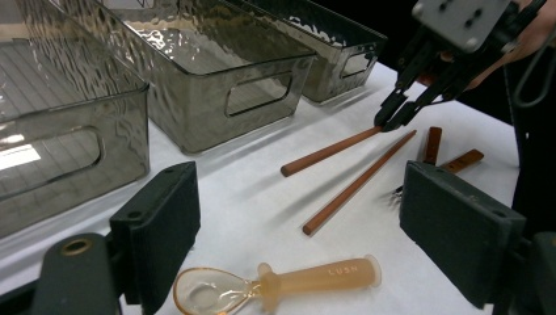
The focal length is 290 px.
| depth of the surface at (x=164, y=101) | 233 millimeters |
| the surface at (x=421, y=257) or the orange baby spoon located at (x=289, y=281) farther away | The surface at (x=421, y=257) |
| which farther the surface at (x=412, y=297) vs the surface at (x=445, y=167) | The surface at (x=445, y=167) |
| the surface at (x=451, y=124) depth value | 435 millimeters |
| the surface at (x=341, y=277) vs the surface at (x=142, y=264) farther | The surface at (x=341, y=277) |
| direct distance the surface at (x=421, y=257)–the orange baby spoon located at (x=289, y=281) | 118 millimeters |
